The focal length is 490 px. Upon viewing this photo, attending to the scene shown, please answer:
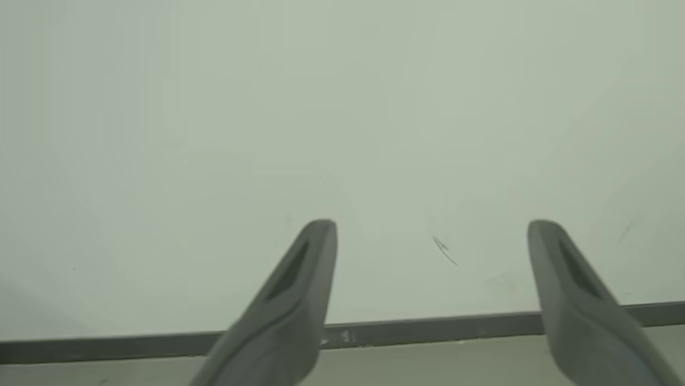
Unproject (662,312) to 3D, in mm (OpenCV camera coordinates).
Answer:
(469, 180, 646)

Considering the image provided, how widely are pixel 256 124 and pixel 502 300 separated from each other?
409 mm

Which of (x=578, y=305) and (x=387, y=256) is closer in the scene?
(x=578, y=305)

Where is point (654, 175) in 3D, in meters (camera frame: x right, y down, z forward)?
(0.388, -0.020, 0.542)

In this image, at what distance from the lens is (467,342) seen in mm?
703

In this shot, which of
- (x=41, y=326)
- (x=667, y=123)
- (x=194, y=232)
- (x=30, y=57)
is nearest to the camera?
(x=667, y=123)

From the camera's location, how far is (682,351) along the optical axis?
2.014 feet

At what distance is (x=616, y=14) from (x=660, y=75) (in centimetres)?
9.3

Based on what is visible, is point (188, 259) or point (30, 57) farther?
point (188, 259)

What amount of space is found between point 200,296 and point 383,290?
0.253 metres

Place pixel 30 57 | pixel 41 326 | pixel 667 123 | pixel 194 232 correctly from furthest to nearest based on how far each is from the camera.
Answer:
pixel 41 326 > pixel 194 232 > pixel 30 57 > pixel 667 123

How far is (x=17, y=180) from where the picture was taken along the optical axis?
66.5 cm

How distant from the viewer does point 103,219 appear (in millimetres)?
681

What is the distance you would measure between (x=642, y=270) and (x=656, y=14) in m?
0.356

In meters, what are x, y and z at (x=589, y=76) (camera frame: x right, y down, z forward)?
(0.275, -0.130, 0.496)

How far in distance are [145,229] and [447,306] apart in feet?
1.360

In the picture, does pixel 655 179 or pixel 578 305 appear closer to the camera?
pixel 578 305

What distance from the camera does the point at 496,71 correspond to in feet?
1.672

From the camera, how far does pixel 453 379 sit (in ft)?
2.146

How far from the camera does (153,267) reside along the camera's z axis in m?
0.711

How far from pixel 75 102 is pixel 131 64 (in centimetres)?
8.5

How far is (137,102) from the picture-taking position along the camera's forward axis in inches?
23.24

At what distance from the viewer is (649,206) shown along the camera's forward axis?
0.566 metres
